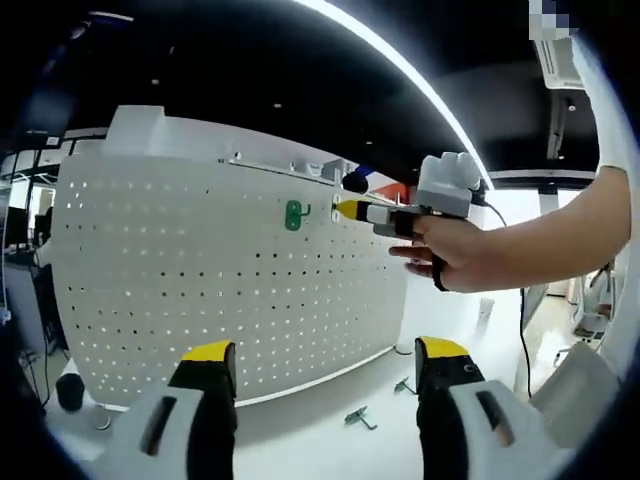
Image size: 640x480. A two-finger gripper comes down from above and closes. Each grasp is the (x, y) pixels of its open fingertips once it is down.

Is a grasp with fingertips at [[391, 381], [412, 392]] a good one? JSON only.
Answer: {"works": true}

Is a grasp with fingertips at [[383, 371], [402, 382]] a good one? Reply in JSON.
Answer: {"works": false, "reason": "misses"}

